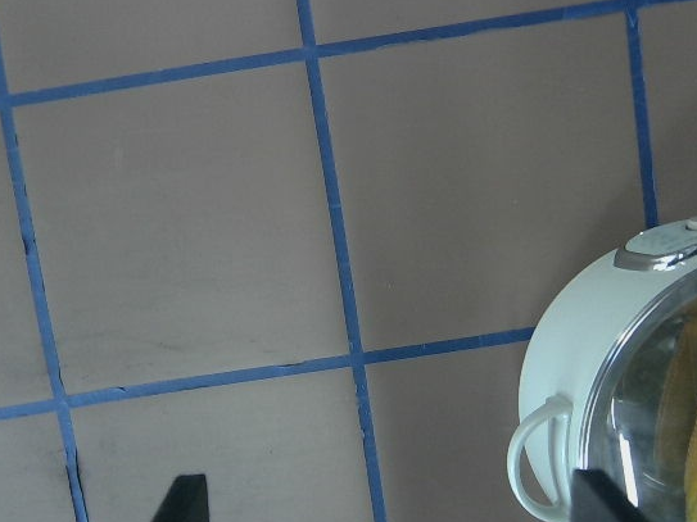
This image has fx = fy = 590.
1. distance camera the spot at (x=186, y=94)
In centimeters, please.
Around 45.7 cm
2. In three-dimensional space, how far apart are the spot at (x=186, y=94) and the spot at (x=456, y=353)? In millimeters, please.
Around 291 mm
